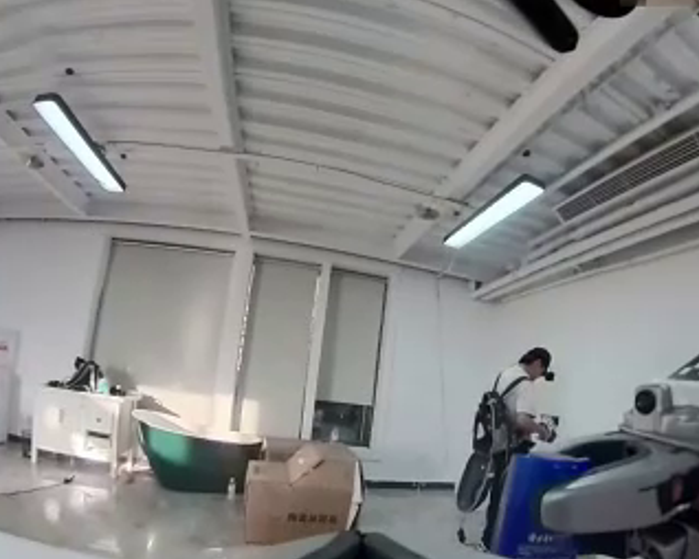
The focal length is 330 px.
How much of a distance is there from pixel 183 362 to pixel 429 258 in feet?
10.588

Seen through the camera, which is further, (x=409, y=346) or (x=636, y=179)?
(x=409, y=346)

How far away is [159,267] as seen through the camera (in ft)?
12.524

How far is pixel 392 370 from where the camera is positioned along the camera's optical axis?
3.977 metres

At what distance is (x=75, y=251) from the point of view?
355.5 centimetres

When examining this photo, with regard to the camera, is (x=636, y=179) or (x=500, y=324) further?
(x=500, y=324)

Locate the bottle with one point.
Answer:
(528, 538)

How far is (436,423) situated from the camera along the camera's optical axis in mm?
3839

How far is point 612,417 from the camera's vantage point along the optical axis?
2274 mm

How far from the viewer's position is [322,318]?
4.064m

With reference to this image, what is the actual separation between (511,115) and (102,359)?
14.898 ft

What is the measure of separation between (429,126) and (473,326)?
288.6 cm

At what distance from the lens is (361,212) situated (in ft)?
11.736

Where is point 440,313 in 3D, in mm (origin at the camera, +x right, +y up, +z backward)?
(1211, -425, -4323)

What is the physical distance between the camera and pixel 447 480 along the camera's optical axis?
11.890 ft

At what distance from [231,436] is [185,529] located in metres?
1.159

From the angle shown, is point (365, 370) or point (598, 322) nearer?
point (598, 322)

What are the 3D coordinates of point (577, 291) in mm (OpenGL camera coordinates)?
(2392, -17, -3139)
